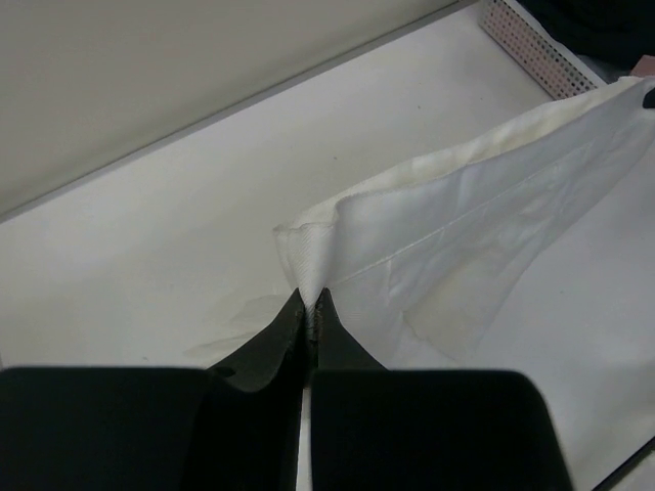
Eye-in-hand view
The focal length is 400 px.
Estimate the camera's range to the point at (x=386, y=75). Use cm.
I'd say 68.7 cm.
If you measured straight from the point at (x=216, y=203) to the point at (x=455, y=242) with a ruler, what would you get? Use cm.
Just about 44.0 cm.
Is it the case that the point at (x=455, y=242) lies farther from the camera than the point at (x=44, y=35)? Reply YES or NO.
NO.
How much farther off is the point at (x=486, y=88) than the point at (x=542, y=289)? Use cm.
Something like 12.7 cm.
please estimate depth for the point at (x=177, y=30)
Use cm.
It's 50.1 cm away.
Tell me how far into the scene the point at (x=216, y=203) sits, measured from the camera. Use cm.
59.1 cm, roughly.
